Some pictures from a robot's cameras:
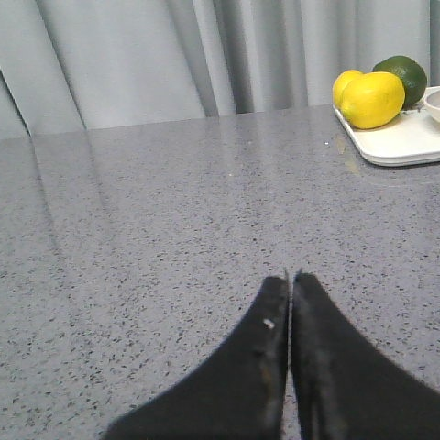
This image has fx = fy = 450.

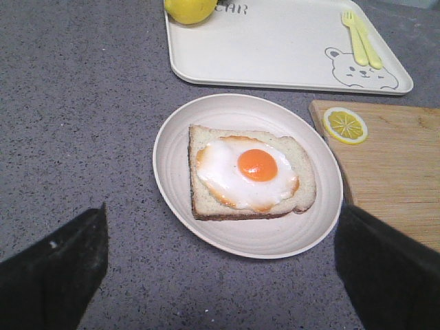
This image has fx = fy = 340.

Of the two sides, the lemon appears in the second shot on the right.
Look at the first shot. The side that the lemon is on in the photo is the right.
